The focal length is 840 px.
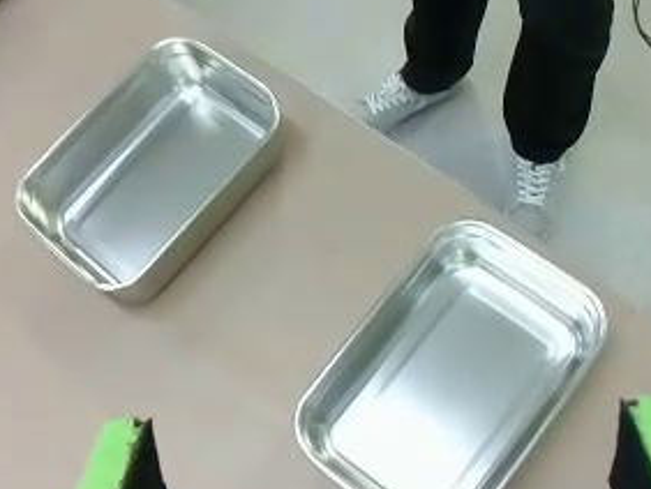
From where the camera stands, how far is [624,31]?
1676 mm

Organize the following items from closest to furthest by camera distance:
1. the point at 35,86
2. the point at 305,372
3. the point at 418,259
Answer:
the point at 418,259 < the point at 305,372 < the point at 35,86

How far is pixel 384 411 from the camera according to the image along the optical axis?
54.5cm

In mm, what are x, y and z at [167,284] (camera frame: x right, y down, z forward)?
(-114, 30, 594)

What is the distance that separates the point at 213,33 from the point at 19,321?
0.284 meters

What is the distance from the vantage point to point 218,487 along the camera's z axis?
0.537 meters

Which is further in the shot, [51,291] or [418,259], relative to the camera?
[51,291]

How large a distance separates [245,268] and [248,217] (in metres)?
0.040

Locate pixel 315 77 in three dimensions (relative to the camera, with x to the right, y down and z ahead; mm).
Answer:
(-23, -354, 1744)

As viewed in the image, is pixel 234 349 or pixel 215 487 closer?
pixel 215 487

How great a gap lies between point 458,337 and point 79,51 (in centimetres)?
40.1

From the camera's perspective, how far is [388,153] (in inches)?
24.28

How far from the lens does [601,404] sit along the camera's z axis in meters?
0.528

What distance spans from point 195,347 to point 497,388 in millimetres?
209

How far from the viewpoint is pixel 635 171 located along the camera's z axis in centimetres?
155.4

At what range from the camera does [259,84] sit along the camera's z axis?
0.588 metres

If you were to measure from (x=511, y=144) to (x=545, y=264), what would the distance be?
1.047m

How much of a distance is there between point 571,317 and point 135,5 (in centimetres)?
45.1

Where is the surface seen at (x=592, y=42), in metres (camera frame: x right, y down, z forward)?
(0.403, -0.303, 1.190)

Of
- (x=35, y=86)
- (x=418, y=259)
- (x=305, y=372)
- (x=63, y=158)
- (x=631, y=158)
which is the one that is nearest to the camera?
(x=418, y=259)

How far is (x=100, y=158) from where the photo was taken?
0.632 metres

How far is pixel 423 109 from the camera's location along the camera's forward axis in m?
1.673

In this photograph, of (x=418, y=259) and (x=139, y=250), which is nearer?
(x=418, y=259)
